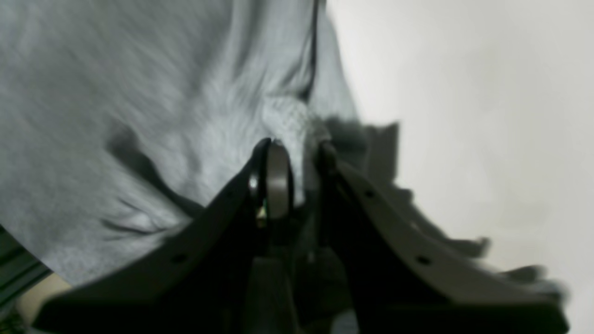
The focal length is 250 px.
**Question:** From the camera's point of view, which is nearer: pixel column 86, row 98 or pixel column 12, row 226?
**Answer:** pixel column 86, row 98

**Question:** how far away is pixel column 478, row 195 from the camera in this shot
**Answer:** 139 millimeters

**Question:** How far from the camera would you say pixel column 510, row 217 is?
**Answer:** 141 millimeters

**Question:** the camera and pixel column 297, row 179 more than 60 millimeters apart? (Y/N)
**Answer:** Y

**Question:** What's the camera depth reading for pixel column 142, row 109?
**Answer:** 134 millimeters

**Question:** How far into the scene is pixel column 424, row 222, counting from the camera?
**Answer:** 147 millimeters

